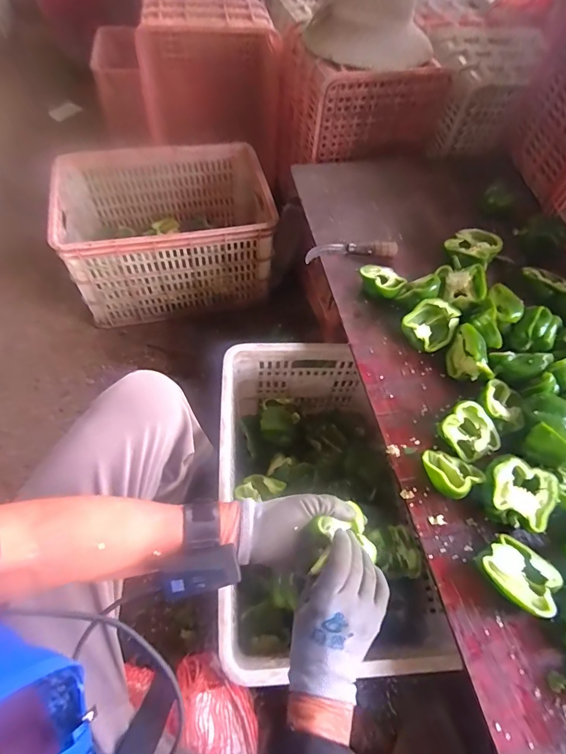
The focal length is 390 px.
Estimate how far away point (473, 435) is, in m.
0.57
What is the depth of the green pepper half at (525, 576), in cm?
48.7
